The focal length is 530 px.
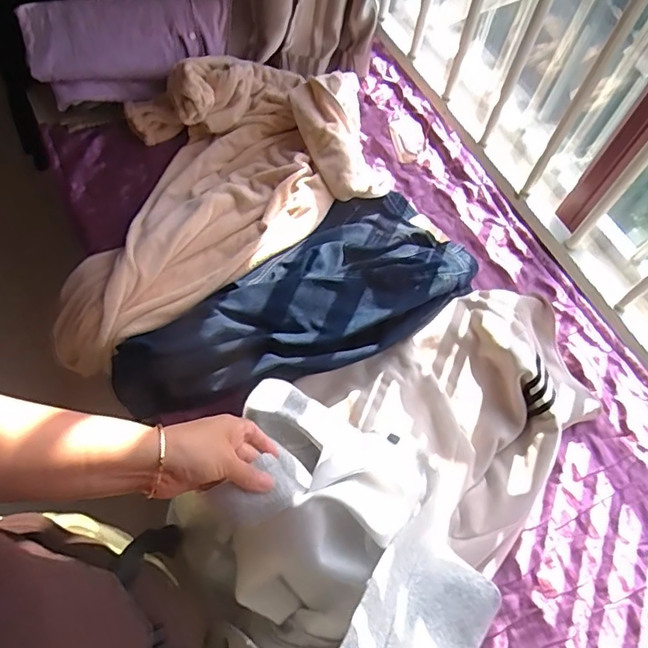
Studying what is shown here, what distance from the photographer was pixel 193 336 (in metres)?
0.784

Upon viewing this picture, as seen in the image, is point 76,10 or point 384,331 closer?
point 384,331

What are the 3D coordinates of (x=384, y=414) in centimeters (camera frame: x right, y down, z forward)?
(9.1, 13.6, 79.4)

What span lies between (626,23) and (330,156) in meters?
0.465

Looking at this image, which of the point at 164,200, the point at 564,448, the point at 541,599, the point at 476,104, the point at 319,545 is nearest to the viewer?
the point at 319,545

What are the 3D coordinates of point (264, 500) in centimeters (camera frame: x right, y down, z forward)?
(-5.1, 15.2, 45.6)

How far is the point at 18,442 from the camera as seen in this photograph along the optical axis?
1.135ft

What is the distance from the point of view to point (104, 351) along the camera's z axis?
2.817ft

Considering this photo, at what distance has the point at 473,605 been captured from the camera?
1.785 ft

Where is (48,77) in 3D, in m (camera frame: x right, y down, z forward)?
(-0.522, -0.467, 1.002)

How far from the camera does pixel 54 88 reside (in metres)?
1.009

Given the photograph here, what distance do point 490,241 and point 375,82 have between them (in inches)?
17.14

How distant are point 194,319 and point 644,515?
73.8 centimetres

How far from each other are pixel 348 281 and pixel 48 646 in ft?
2.271

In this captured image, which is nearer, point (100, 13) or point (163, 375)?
point (163, 375)

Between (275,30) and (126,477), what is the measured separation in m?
0.952

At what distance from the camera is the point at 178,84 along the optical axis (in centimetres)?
93.7

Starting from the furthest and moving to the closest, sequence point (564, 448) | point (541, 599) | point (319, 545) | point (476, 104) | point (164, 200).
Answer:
1. point (476, 104)
2. point (164, 200)
3. point (564, 448)
4. point (541, 599)
5. point (319, 545)

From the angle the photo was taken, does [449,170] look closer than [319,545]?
No

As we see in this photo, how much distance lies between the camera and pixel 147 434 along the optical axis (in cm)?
39.8

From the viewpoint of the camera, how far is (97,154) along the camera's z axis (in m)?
1.043

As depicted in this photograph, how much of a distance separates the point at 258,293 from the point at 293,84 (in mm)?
476

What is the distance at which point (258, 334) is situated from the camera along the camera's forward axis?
0.797 meters
